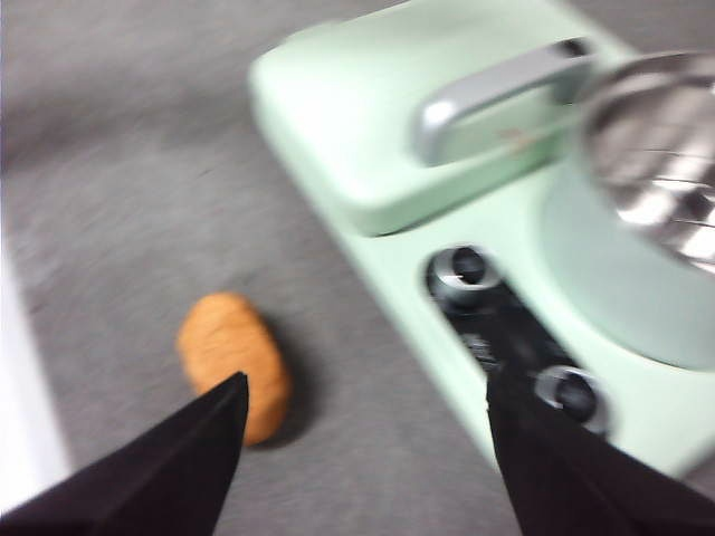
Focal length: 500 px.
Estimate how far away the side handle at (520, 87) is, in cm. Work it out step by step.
Real size ≈ 12.1 cm
Edges: (413, 138), (592, 54)
Apparent size = √((592 − 413)² + (138 − 54)²) = 198 px
Depth = focal length × real size ÷ apparent size = 500 × 12.1 ÷ 198 = 30.6 cm
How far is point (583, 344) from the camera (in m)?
0.28
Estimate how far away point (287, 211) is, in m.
0.39
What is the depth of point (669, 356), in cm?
26.7
